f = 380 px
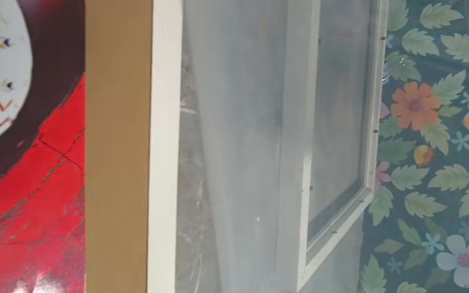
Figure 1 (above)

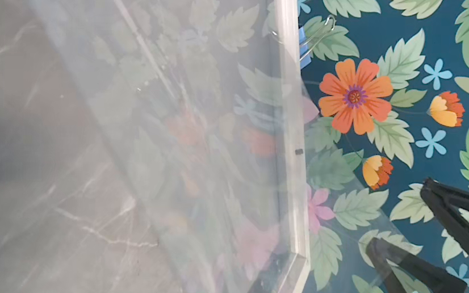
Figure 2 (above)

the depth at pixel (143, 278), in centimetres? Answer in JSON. {"result_cm": 16.4}
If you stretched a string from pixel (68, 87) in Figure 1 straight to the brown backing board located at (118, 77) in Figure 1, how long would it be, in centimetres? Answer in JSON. {"result_cm": 2.8}
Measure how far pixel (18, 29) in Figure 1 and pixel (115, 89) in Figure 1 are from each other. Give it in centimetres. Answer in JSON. {"result_cm": 5.0}
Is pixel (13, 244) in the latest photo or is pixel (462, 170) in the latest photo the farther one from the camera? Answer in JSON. {"result": "pixel (462, 170) in the latest photo"}
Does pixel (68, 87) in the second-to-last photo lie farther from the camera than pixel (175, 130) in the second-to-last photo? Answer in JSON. {"result": false}
